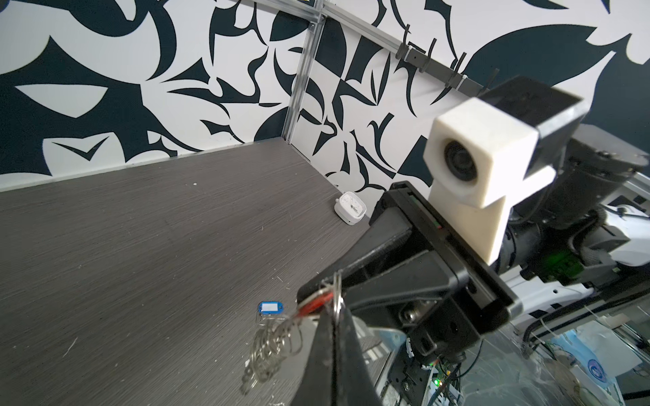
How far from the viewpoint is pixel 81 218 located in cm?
43.8

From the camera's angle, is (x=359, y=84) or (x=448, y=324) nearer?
(x=448, y=324)

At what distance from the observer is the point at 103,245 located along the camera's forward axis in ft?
1.38

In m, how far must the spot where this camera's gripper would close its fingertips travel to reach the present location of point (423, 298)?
0.06

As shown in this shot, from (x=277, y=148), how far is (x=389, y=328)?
80.5 cm

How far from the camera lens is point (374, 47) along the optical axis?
67.6cm

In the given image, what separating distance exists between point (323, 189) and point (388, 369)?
1.659 feet

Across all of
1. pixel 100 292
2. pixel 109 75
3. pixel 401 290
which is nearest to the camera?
pixel 401 290

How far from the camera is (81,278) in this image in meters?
0.38

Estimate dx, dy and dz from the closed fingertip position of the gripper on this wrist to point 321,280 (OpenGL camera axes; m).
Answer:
(-0.006, 0.007, -0.029)

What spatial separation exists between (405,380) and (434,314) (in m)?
0.41

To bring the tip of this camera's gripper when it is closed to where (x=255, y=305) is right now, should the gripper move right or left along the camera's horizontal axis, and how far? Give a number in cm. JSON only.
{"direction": "left", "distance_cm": 15.4}

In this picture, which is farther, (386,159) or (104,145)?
(386,159)

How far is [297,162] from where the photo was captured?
2.819 feet

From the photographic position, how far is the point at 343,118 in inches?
31.83

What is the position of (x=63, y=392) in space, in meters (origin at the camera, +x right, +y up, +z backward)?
(-0.345, -0.236, -0.291)

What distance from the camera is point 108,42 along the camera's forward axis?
437 millimetres

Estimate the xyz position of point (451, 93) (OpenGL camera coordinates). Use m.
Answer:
(0.308, 0.246, -0.597)

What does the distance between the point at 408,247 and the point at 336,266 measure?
51 millimetres

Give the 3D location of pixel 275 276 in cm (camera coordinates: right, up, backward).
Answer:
(-12.8, -17.2, -50.6)

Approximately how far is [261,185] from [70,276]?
0.41m

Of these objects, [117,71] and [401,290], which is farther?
[117,71]

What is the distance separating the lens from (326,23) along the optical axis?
746 millimetres

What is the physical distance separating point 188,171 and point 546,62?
2.897 feet

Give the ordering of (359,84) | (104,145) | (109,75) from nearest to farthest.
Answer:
(109,75), (104,145), (359,84)

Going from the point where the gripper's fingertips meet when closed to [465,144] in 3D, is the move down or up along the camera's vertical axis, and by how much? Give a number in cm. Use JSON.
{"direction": "up", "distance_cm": 6.9}

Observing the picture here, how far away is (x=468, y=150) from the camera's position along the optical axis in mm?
90
